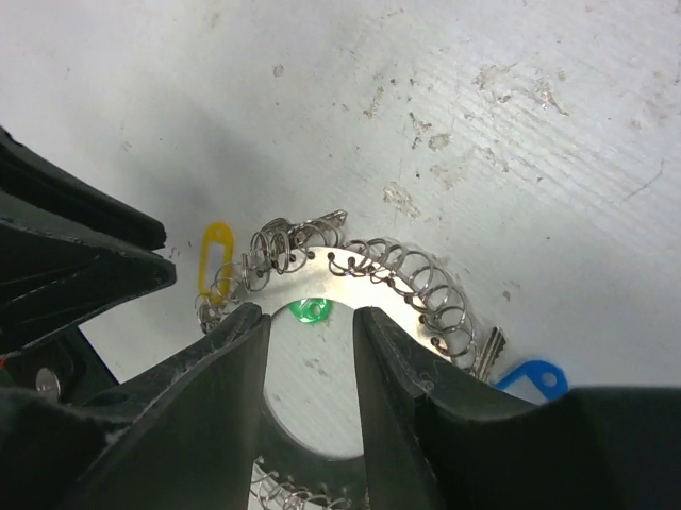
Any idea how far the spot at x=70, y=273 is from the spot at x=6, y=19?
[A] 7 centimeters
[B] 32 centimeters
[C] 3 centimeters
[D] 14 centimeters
[B] 32 centimeters
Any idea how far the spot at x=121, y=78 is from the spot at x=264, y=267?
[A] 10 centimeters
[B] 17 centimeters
[B] 17 centimeters
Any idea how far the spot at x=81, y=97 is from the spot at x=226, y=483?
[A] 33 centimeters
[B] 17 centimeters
[A] 33 centimeters
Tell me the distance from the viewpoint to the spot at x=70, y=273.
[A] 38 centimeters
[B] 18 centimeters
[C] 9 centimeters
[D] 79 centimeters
[B] 18 centimeters
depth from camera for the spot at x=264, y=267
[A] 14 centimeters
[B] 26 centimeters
[B] 26 centimeters
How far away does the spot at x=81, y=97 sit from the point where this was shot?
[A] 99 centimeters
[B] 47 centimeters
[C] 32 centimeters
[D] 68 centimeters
[C] 32 centimeters
